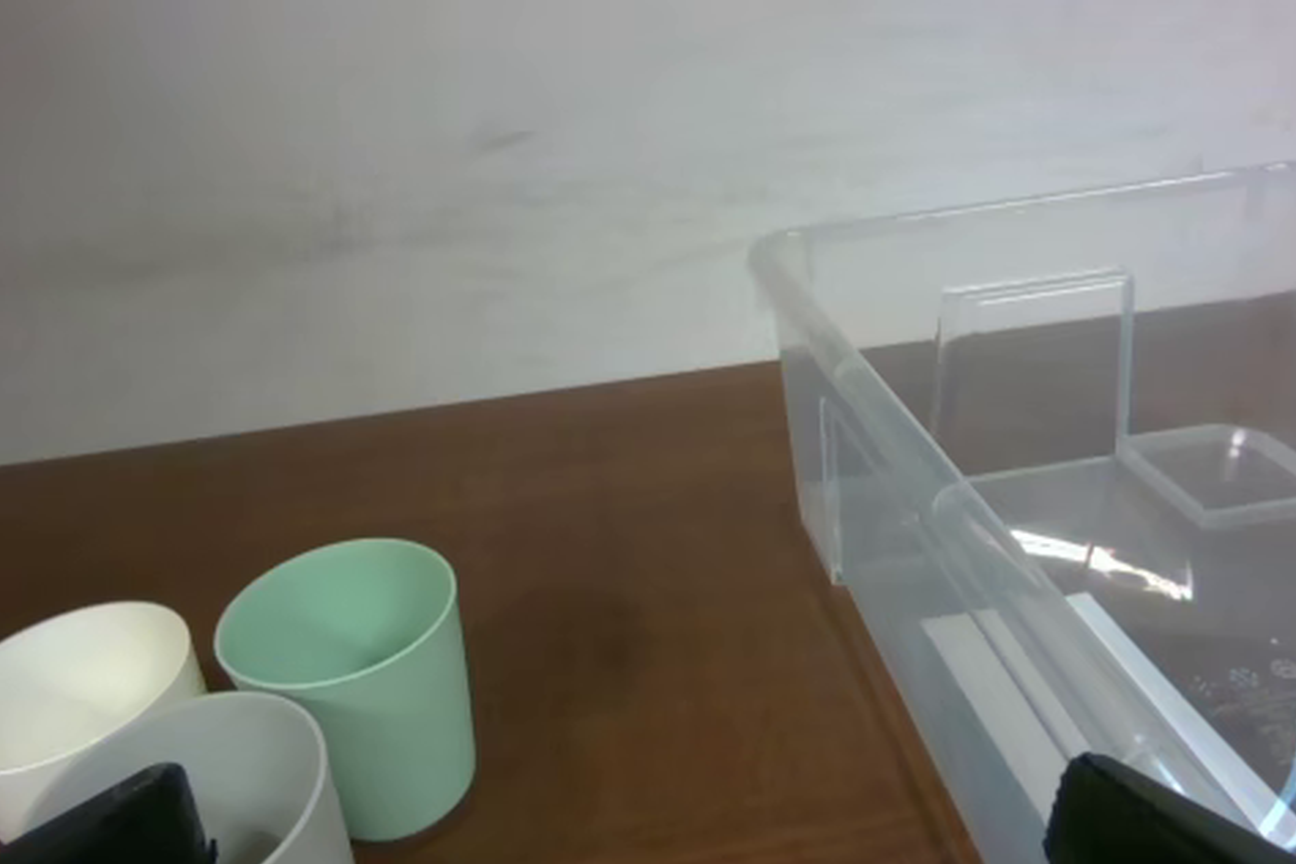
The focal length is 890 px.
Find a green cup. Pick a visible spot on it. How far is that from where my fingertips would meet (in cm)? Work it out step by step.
Where the fingertips would meet: at (628, 809), depth ≈ 9.5 cm
Green cup: at (340, 638), depth ≈ 32.8 cm
Forward = object depth − fingertip depth = 32.8 − 9.5 = 23.3 cm
Right of the fingertips ≈ -10.9 cm
Down from the fingertips ≈ 1.9 cm
Distance = √(forward² + right² + down²) = √(23.3² + (-10.9)² + 1.9²) = 25.8 cm
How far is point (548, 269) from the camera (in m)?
0.591
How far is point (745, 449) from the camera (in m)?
0.522
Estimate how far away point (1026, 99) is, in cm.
56.5
